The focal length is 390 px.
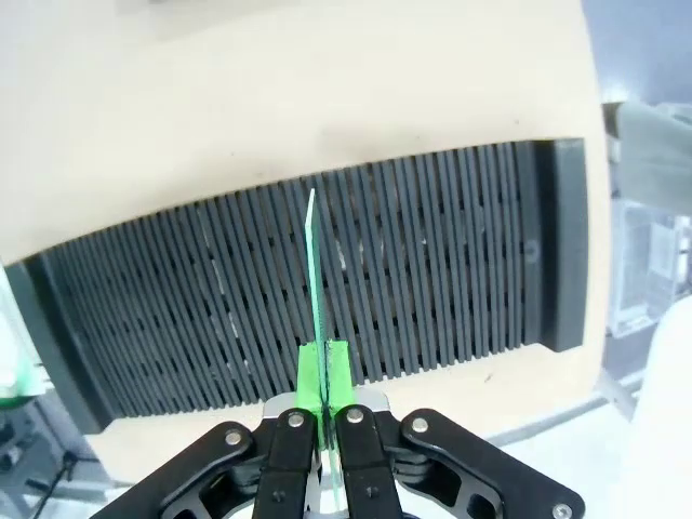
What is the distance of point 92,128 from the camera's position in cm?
26.1

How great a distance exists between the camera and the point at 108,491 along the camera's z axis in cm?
135.8

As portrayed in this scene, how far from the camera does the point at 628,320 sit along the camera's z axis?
1281 mm

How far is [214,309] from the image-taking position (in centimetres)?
29.2

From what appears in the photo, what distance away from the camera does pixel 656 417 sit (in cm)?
43.6

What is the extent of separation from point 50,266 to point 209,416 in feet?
0.664

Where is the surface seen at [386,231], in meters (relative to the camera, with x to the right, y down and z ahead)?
(0.029, -0.025, 0.283)

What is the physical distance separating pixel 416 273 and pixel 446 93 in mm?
140

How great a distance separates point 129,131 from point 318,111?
0.152 m

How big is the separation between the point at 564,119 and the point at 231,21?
0.922ft

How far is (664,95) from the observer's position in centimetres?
106.1

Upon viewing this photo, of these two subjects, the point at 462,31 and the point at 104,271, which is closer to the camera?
the point at 462,31

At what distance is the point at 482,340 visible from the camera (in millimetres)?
314

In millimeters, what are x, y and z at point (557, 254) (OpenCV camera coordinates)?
(163, -10, 273)

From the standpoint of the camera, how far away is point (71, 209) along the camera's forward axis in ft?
0.916

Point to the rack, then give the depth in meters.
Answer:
[454,261], 0.290 meters

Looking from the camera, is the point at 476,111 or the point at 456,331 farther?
the point at 456,331
